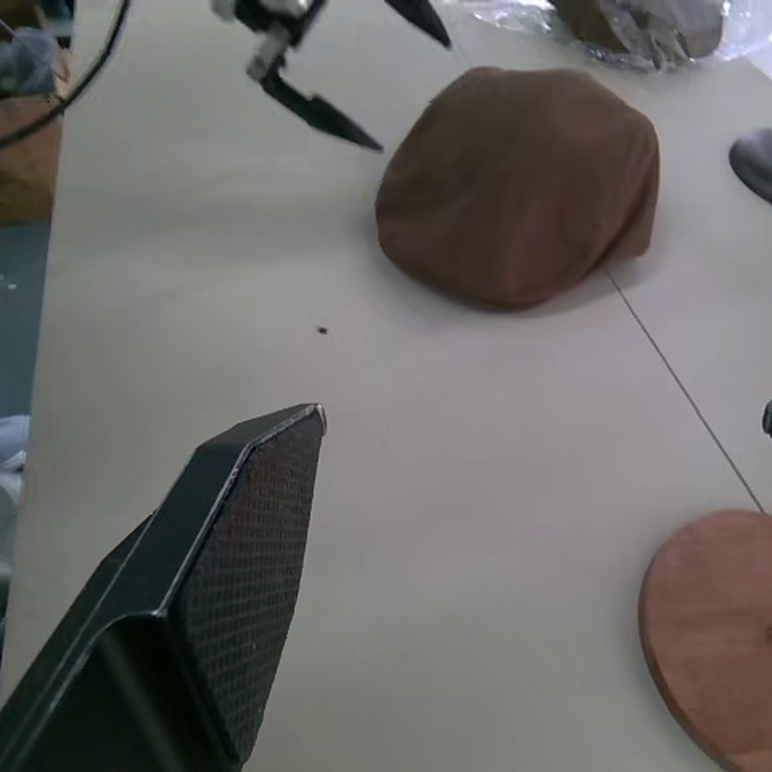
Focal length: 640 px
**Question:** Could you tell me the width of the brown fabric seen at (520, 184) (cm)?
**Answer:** about 20.2 centimetres

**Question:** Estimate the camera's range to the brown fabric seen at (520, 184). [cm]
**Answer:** about 43.0 centimetres

